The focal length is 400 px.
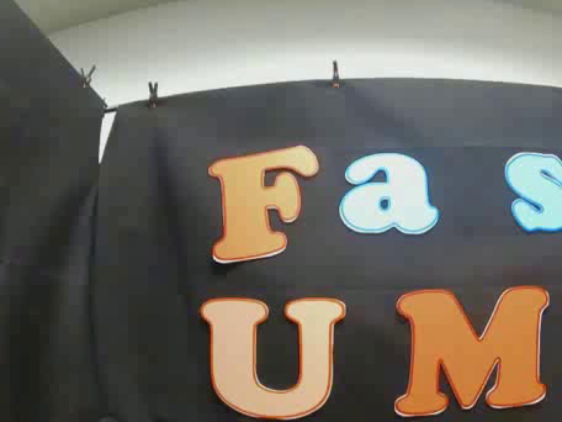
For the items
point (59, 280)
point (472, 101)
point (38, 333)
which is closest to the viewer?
point (38, 333)

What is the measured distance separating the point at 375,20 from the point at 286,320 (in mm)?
1824

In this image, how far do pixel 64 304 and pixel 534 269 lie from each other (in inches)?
40.52

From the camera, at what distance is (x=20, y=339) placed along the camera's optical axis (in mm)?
561

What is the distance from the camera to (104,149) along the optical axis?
3.344 feet

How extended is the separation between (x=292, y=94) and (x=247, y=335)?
0.728 meters

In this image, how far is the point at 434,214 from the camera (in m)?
0.834

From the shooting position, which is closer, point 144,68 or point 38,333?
point 38,333

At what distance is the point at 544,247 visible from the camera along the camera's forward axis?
75.1 centimetres

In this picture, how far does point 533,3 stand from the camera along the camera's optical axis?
1.792 m

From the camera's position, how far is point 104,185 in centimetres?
96.6

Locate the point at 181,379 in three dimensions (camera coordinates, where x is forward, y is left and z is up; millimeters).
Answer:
(794, 229, -425)

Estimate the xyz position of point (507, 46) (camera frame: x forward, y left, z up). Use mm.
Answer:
(1689, -1182, 1049)

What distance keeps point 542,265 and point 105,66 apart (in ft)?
7.161

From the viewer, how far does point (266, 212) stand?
0.917m

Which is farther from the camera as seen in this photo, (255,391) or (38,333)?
(255,391)

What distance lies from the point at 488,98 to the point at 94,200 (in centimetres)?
110.3

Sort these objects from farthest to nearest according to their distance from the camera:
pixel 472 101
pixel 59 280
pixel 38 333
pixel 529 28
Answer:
pixel 529 28 > pixel 472 101 > pixel 59 280 > pixel 38 333

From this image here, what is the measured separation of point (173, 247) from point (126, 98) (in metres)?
0.626

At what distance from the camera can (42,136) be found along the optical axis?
73.7cm

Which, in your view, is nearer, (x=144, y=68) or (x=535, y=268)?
(x=535, y=268)

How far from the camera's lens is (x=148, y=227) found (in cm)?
94.2

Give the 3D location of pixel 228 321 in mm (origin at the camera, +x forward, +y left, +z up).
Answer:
(819, 115, -270)
